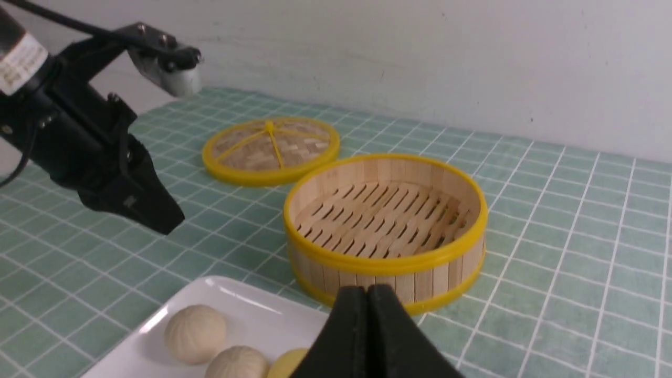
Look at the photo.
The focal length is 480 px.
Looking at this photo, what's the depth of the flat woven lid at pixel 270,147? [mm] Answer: 761
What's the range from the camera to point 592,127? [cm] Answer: 73
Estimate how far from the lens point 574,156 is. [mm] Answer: 740
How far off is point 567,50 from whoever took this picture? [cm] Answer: 70
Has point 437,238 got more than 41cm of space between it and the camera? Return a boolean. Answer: True
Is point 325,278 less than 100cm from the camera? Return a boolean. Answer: True
